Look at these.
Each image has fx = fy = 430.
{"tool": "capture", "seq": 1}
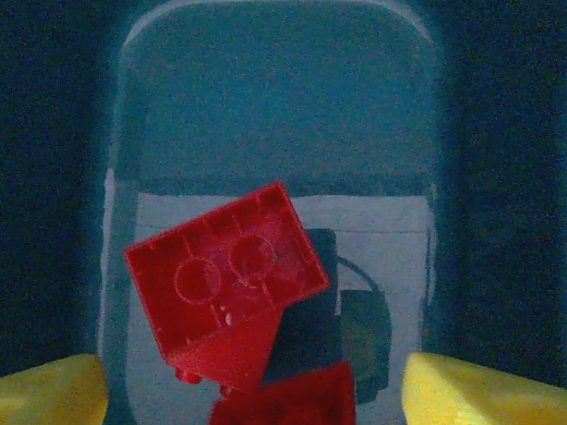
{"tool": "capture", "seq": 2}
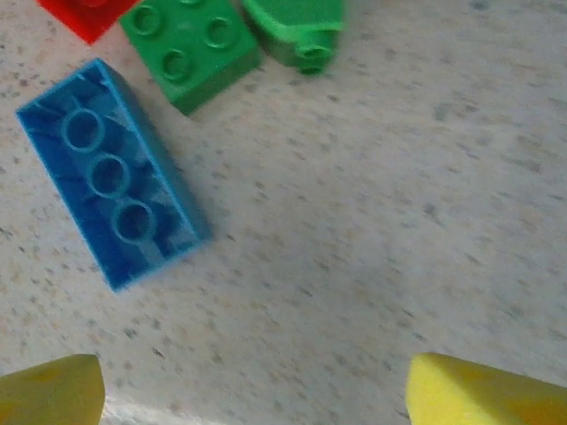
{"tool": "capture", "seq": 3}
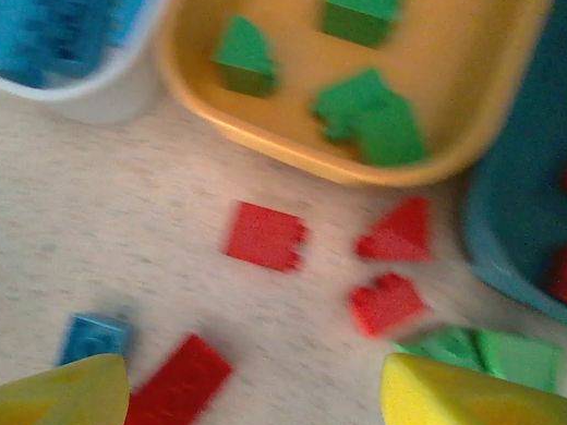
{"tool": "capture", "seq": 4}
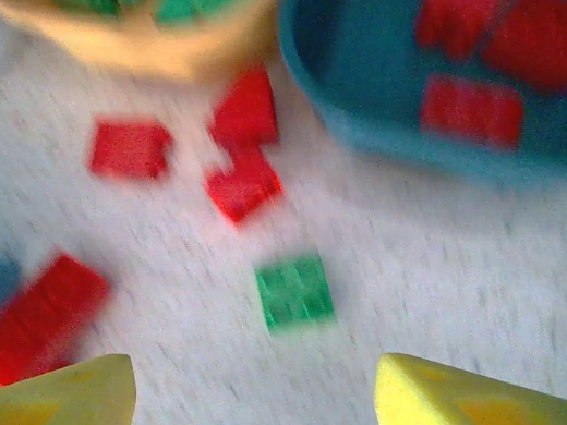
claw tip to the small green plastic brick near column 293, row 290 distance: 10.5 centimeters
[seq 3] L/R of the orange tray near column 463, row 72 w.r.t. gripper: right
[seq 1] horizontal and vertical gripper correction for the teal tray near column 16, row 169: left by 7.5 centimeters and up by 2.6 centimeters
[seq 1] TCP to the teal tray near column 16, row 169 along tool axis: 6.0 centimeters
